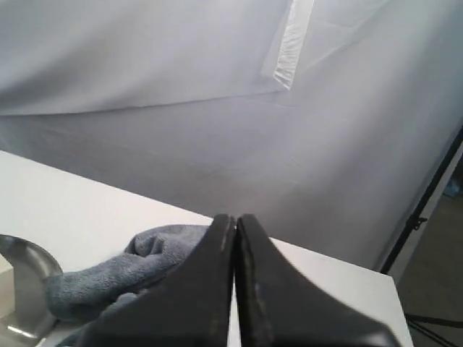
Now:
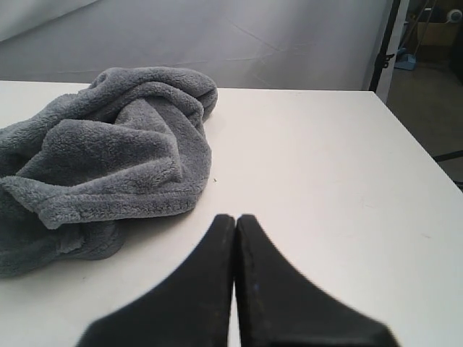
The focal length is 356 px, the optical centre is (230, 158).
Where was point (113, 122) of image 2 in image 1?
[156, 284]
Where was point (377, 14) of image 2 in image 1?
[419, 179]
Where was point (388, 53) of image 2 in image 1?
[421, 216]
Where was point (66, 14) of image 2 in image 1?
[147, 106]
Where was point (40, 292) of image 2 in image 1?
out of view
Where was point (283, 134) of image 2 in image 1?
hidden
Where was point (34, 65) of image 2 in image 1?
[106, 136]
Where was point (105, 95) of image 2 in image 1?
[157, 267]
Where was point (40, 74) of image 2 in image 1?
[109, 144]
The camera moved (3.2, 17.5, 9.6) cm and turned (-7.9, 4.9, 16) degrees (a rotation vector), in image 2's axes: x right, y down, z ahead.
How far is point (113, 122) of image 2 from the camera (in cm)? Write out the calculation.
In image 1: (156, 284)
Lens distortion: small
Corrected for the turn = (156, 284) rotated by (7.9, -4.9, -16) degrees = (158, 252)
Parallax in y = 252 - 122 = 130 px
Pixels from centre = 252 - 158 = 94 px
Depth = (focal length × move down - pixels from centre × move ahead) / parallax = (356 × 17.5 - 94 × 9.6) / 130 = (6230 - 902.4) / 130 = 5327.6 / 130 = 41.0 cm
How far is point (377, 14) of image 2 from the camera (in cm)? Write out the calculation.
In image 1: (419, 179)
Lens distortion: small
Corrected for the turn = (419, 179) rotated by (7.9, -4.9, -16) degrees = (376, 83)
Parallax in y = 83 - 14 = 69 px
Pixels from centre = 83 - 158 = -75 px
Depth = (focal length × move down - pixels from centre × move ahead) / parallax = (356 × 17.5 - (-75) × 9.6) / 69 = (6230 - (-720)) / 69 = 6950 / 69 = 100.7 cm
